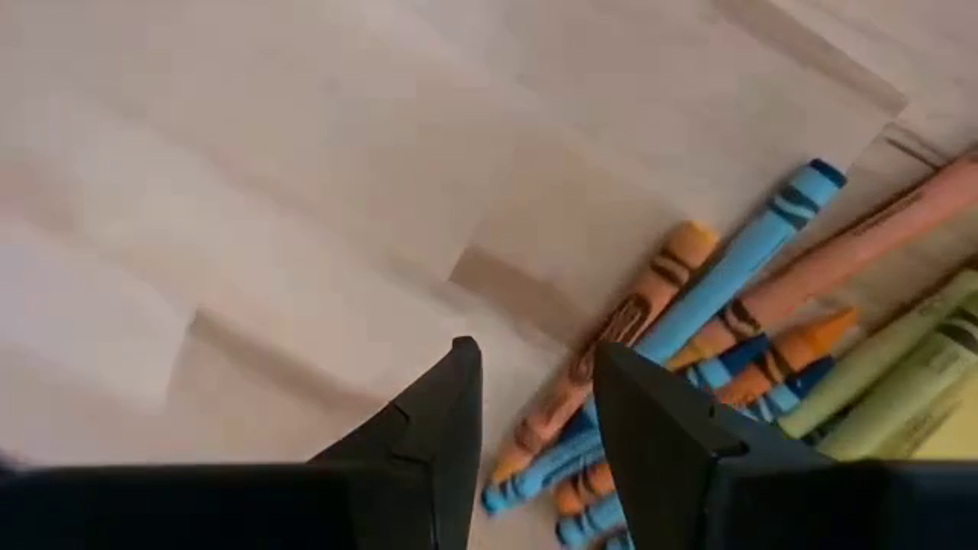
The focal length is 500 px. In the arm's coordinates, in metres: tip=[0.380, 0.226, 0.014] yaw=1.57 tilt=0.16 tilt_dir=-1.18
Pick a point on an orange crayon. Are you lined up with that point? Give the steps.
Orange crayon: pixel (691, 242)
Spot straight below the gripper: (550, 314)
Offset right in the picture ≈ 0.032 m
Offset up in the picture ≈ 0.022 m
Picture right, in the arm's axes = (cos(yaw), sin(yaw)) = (cos(1.57), sin(1.57)) = (0.001, 1.000)
Picture up, in the arm's axes = (-sin(yaw), cos(yaw)) = (-1.000, 0.001)
Move = offset right × picture right + offset up × picture up = 0.032 × (0.001, 1.000) + 0.022 × (-1.000, 0.001) = (-0.022, 0.032) m
Target = tip + move = (0.380, 0.226) + (-0.022, 0.032) = (0.358, 0.258) m
Distance to move = √((-0.022)² + 0.032²) = 0.039 m
Lined up (within 0.02 m)? 0.039 ≥ 0.02, so no
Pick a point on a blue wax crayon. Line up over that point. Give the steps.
Blue wax crayon: pixel (816, 182)
Spot straight below the gripper: (550, 314)
Offset right in the picture ≈ 0.057 m
Offset up in the picture ≈ 0.037 m
Picture right, in the arm's axes = (cos(yaw), sin(yaw)) = (cos(1.57), sin(1.57)) = (0.001, 1.000)
Picture up, in the arm's axes = (-sin(yaw), cos(yaw)) = (-1.000, 0.001)
Move = offset right × picture right + offset up × picture up = 0.057 × (0.001, 1.000) + 0.037 × (-1.000, 0.001) = (-0.037, 0.057) m
Target = tip + move = (0.380, 0.226) + (-0.037, 0.057) = (0.343, 0.283) m
Distance to move = √((-0.037)² + 0.057²) = 0.068 m
Already lined up (within 0.02 m)? 0.068 ≥ 0.02, so no
